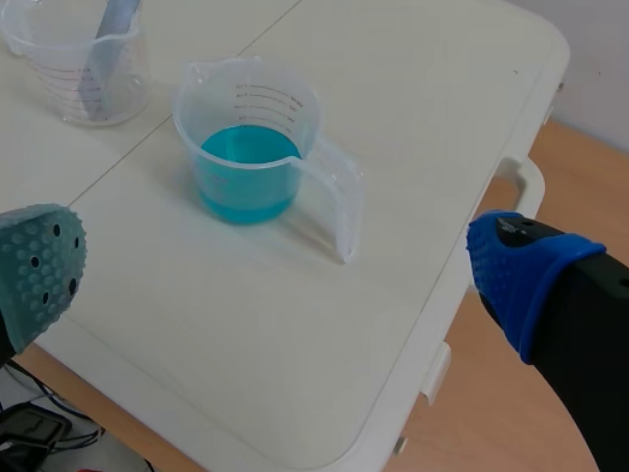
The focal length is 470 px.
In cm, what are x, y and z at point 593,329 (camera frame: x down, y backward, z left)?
(1.6, -7.8, -4.6)

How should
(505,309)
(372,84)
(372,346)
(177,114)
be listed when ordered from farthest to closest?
(372,84) > (372,346) > (177,114) > (505,309)

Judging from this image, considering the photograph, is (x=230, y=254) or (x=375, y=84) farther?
(x=375, y=84)

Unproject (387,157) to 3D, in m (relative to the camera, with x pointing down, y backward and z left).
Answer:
(-0.067, -0.399, -0.062)

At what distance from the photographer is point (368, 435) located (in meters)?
0.288

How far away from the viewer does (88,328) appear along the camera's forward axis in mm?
301

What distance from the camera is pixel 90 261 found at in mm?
324

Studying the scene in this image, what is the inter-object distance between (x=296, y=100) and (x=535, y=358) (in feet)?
0.875

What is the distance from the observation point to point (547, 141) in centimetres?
75.3

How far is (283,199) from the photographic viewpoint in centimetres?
33.0

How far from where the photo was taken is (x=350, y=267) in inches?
13.53

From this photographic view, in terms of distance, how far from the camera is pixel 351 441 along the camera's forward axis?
11.23 inches

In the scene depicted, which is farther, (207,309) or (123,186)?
(123,186)

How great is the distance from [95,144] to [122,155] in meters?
0.025

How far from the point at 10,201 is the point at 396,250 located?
0.941 ft

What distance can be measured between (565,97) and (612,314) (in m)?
0.783

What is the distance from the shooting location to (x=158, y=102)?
0.404 meters
